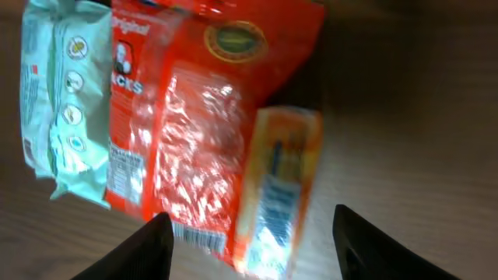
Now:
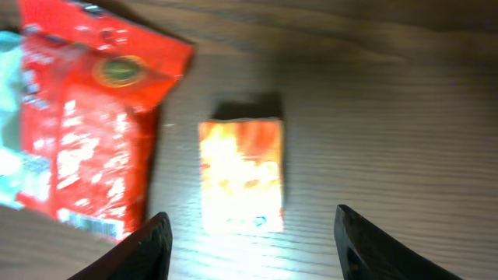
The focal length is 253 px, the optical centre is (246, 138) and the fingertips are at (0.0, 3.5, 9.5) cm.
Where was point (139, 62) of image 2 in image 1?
[256, 30]
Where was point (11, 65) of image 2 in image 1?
[97, 40]
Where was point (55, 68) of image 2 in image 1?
[153, 40]
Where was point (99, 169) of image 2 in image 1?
[202, 171]
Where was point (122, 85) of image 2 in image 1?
[238, 60]
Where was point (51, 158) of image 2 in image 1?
[146, 154]
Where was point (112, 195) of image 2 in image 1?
[216, 203]
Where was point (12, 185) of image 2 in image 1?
[100, 181]
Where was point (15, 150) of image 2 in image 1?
[101, 143]
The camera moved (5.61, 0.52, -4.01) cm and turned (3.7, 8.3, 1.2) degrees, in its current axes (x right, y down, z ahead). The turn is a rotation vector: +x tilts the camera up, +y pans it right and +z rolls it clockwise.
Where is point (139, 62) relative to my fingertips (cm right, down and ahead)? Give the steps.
Match in image 1: (256, 30)
Lens distortion: small
Corrected for the turn = (256, 30) rotated by (-3.7, -8.3, -1.2) degrees = (217, 49)
Disparity in x = 217 - 139 = 78 px
Pixels from centre = 217 - 246 = -29 px
Depth = (focal length * move right - pixels from centre * move ahead) / disparity = (253 * 5.61 - (-29) * (-4.01)) / 78 = (1419.33 - 116.29) / 78 = 1303.04 / 78 = 16.7 cm
Right of the camera = (x - centre x) * depth / focal length = (139 - 246) * 16.7 / 253 = -7.1 cm
Down from the camera = (y - centre y) * depth / focal length = (62 - 138) * 16.7 / 253 = -5.0 cm
From the fingertips = (right, down, depth) - fingertips = (-7.1, -5.0, 16.7) - (0.0, 3.5, 9.5) = (-7.1, -8.5, 7.2) cm
If I closed now, would that point be between the fingertips? no
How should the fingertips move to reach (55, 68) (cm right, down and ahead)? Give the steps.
Match in image 1: (153, 40)
Lens distortion: small
Corrected for the turn = (153, 40) rotated by (-3.7, -8.3, -1.2) degrees = (110, 55)
Disparity in x = 110 - 55 = 55 px
Pixels from centre = 110 - 246 = -136 px
Depth = (focal length * move right - pixels from centre * move ahead) / disparity = (253 * 5.61 - (-136) * (-4.01)) / 55 = (1419.33 - 545.36) / 55 = 873.97 / 55 = 15.9 cm
Right of the camera: about -12.2 cm
Down from the camera: about -4.5 cm
From the fingertips = (right, down, depth) - fingertips = (-12.2, -4.5, 15.9) - (0.0, 3.5, 9.5) = (-12.2, -8.0, 6.4) cm
If I closed now, would that point be between the fingertips? no
